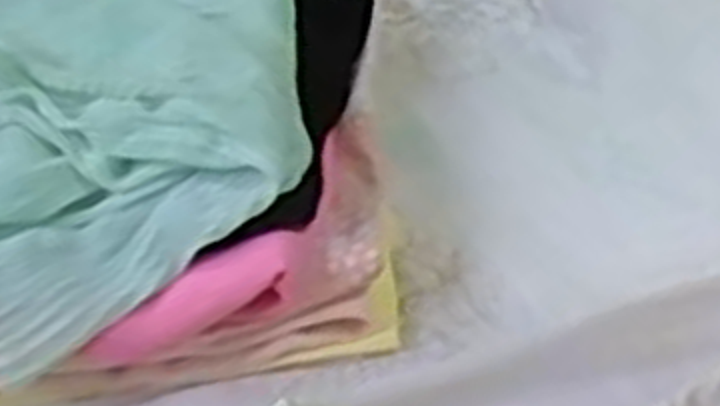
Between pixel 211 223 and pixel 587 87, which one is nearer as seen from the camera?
pixel 211 223

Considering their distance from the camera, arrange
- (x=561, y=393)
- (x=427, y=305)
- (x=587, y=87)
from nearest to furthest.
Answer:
(x=561, y=393)
(x=427, y=305)
(x=587, y=87)

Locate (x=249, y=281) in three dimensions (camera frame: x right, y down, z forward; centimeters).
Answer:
(-4.5, 3.2, 52.9)

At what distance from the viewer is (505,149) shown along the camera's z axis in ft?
2.123

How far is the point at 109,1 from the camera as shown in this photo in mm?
619

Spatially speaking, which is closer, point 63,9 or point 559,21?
point 63,9

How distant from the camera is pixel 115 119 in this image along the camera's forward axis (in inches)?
21.45

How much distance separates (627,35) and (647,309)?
22.6cm

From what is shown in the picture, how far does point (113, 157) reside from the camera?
1.773 feet

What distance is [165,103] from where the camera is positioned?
21.47 inches

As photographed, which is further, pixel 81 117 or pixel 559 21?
pixel 559 21

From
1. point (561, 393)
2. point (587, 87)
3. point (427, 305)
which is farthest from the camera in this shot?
point (587, 87)

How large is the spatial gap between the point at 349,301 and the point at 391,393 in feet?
0.147

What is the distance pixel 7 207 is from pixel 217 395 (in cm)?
11.9

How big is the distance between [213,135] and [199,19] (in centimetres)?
9.5

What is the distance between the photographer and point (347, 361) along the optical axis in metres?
0.564

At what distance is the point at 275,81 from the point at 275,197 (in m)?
0.071

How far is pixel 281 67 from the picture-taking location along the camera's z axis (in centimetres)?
58.9

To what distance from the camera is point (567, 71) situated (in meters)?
0.697

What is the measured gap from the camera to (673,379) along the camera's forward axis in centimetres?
52.9

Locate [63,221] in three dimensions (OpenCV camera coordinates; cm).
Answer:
(-12.1, 0.7, 53.8)

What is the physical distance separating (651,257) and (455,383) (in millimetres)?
114

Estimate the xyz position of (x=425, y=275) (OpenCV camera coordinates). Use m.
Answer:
(0.030, 0.033, 0.593)
